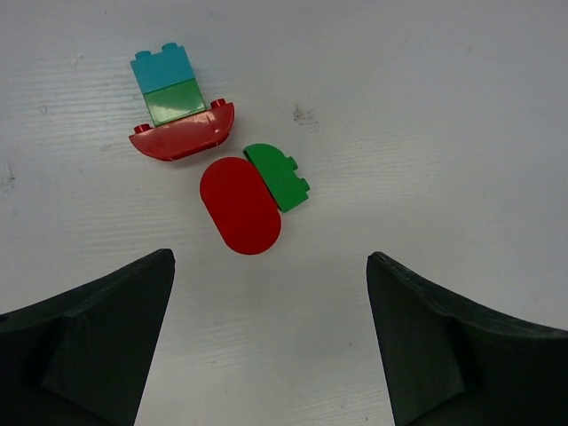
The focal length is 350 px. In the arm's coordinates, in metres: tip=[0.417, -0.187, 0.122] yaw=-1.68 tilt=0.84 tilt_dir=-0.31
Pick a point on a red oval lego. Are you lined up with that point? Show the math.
Red oval lego: at (240, 203)
Going straight down, the gripper lands at: (247, 238)
Gap right in the image ~ -0.004 m
Gap up in the image ~ 0.021 m
Image right, in the arm's axes = (cos(yaw), sin(yaw)) = (cos(-1.68), sin(-1.68)) = (-0.109, -0.994)
Image up, in the arm's axes = (-sin(yaw), cos(yaw)) = (0.994, -0.109)
Move = gap right * image right + gap up * image up = -0.004 * (-0.109, -0.994) + 0.021 * (0.994, -0.109) = (0.021, 0.002) m
Target = tip + move = (0.417, -0.187) + (0.021, 0.002) = (0.438, -0.185) m
Length of the move = sqrt(0.021**2 + 0.002**2) = 0.021 m
Lined up (within 0.02 m)? 0.021 >= 0.02, so no
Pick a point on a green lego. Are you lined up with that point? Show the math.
Green lego: at (288, 188)
Going straight down, the gripper lands at: (247, 238)
Gap right in the image ~ 0.026 m
Gap up in the image ~ 0.031 m
Image right, in the arm's axes = (cos(yaw), sin(yaw)) = (cos(-1.68), sin(-1.68)) = (-0.109, -0.994)
Image up, in the arm's axes = (-sin(yaw), cos(yaw)) = (0.994, -0.109)
Move = gap right * image right + gap up * image up = 0.026 * (-0.109, -0.994) + 0.031 * (0.994, -0.109) = (0.028, -0.029) m
Target = tip + move = (0.417, -0.187) + (0.028, -0.029) = (0.445, -0.216) m
Length of the move = sqrt(0.028**2 + (-0.029)**2) = 0.040 m
Lined up (within 0.02 m)? 0.040 >= 0.02, so no
